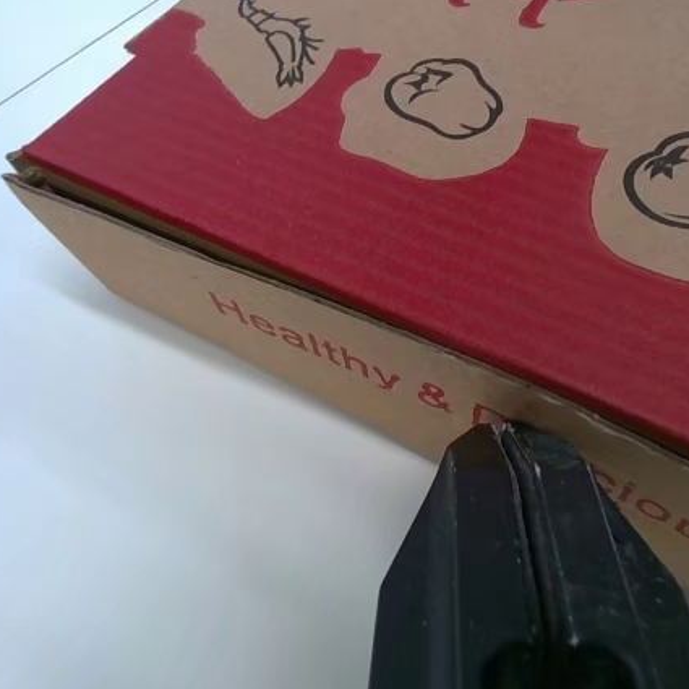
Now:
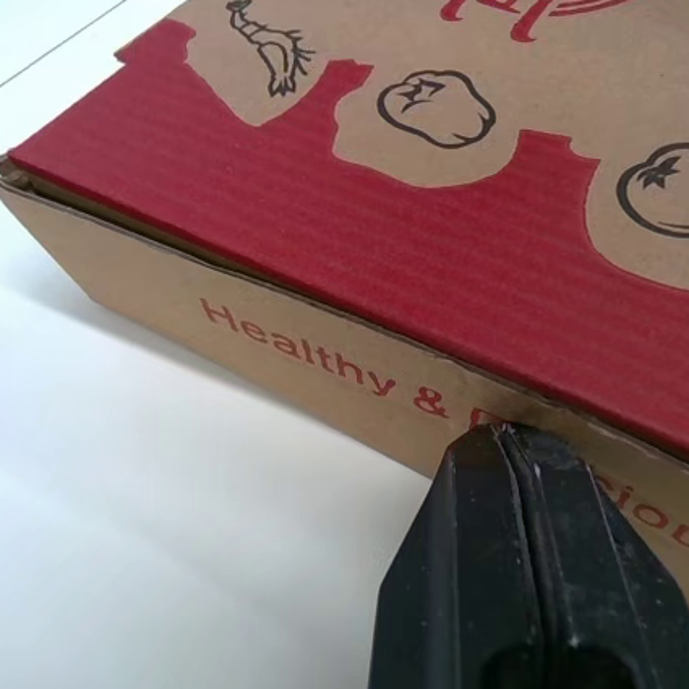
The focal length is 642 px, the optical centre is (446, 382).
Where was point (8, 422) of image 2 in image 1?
hidden
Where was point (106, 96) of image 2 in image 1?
moved
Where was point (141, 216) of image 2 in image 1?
moved
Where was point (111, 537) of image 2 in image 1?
hidden
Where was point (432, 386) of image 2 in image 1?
moved
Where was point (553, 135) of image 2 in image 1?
moved
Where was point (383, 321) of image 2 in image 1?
moved
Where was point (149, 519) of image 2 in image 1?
hidden
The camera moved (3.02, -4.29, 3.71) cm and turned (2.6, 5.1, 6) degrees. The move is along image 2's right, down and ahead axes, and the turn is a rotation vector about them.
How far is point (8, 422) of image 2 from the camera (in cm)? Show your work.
Same point in image 1: hidden, so can't triangulate
Depth ≈ 14.3 cm
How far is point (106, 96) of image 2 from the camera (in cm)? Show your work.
Same point in image 1: it moved, so can't triangulate
Depth ≈ 12.4 cm
